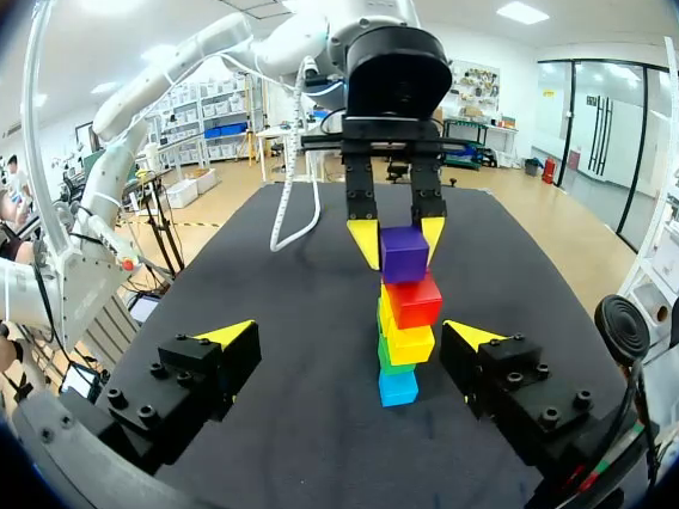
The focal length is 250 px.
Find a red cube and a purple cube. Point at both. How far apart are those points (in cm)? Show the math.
Red cube: at (416, 301), depth ≈ 17.0 cm
Purple cube: at (403, 244), depth ≈ 16.7 cm
Offset in the image plane ≈ 4.2 cm
Depth offset = 17.0 - 16.7 = 0.3 cm
Distance = sqrt(offset in the image plane^2 + depth offset^2) = sqrt(4.2^2 + 0.3^2) = 4.2 cm
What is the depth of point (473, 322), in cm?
28.8
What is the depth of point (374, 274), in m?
0.375
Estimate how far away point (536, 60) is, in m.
3.048
